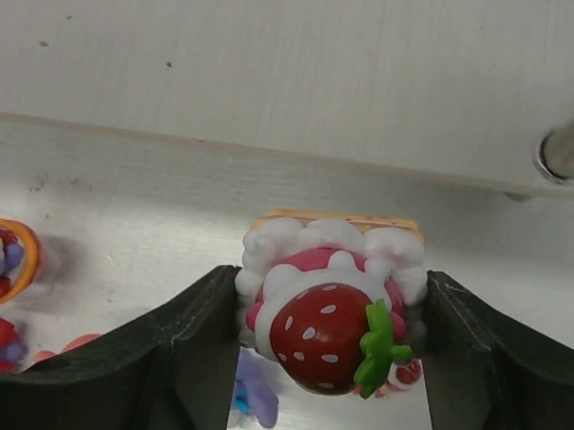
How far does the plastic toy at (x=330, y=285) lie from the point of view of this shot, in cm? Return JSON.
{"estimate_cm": 10.9}
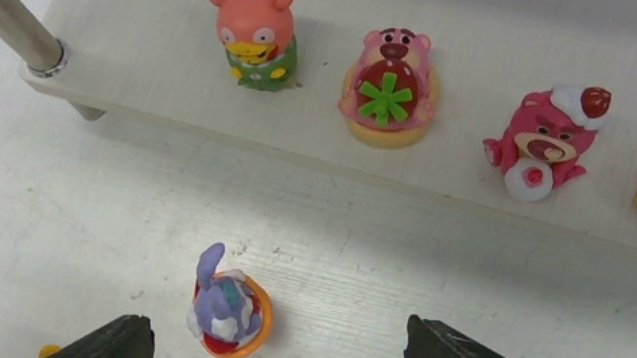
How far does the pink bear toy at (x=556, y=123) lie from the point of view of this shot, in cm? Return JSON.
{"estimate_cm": 22.7}
